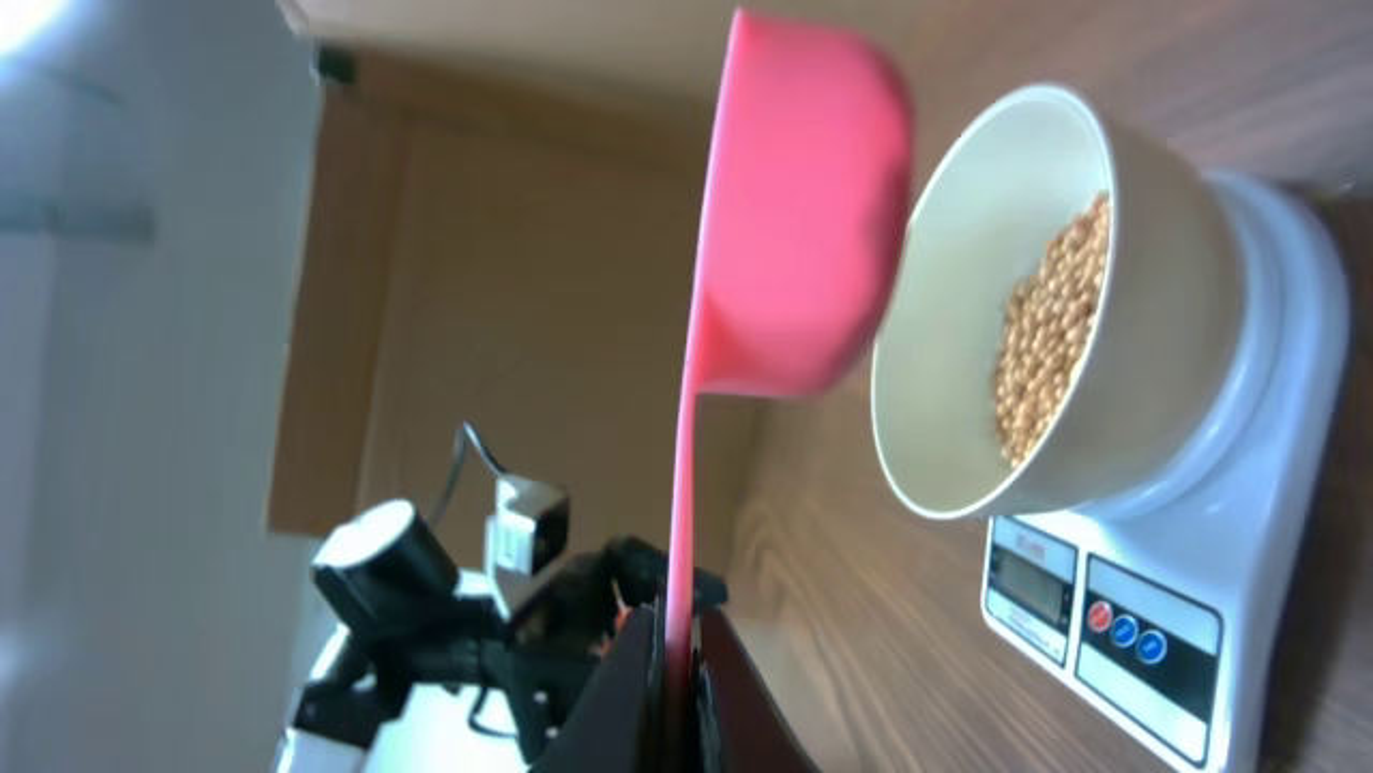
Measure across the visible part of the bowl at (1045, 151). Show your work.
True size ≈ 13.0 cm
Edge pixels: (1009, 514), (1117, 120)
Size in pixels = √((1117 − 1009)² + (514 − 120)²) = 409 px
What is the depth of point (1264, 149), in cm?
27.0
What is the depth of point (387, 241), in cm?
100.8
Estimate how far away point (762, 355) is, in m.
0.121
